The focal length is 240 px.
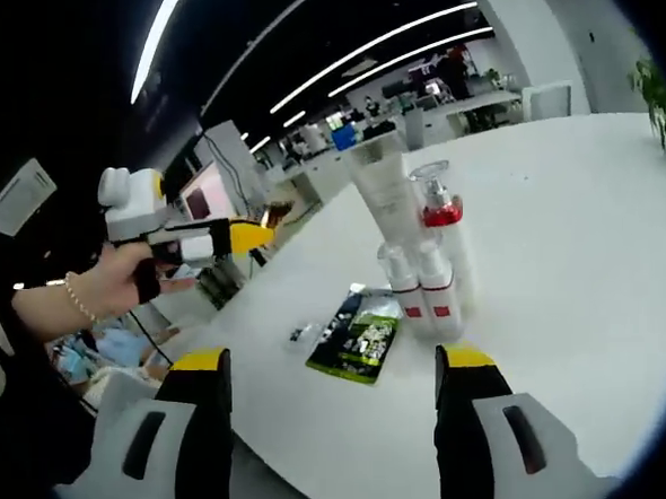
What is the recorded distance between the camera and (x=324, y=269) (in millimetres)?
513

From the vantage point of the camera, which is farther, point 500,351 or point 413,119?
point 413,119

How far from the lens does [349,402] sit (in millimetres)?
223

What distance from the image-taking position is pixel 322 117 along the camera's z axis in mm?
5335

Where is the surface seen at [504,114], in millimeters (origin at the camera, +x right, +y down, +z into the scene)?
(2237, -1748, 2151)

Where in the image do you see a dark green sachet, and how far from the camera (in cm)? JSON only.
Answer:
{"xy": [359, 340], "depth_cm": 29.1}

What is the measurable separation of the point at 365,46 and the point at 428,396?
17.906ft

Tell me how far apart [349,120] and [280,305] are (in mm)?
6049

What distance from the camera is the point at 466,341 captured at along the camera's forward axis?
0.693ft

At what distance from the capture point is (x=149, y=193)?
17.9 centimetres

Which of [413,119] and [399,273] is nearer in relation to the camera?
[399,273]

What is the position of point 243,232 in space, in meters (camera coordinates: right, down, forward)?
(-0.092, -0.018, 0.233)

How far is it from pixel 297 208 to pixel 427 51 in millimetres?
4544

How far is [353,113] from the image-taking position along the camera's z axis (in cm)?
536.8

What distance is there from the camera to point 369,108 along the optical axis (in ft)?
17.04

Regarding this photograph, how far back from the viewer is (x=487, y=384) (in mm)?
64

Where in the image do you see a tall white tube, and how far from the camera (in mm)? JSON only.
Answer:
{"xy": [378, 193], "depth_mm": 226}

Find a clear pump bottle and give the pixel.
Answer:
[439,227]

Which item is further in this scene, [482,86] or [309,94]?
[309,94]

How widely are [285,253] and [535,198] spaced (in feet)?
2.20
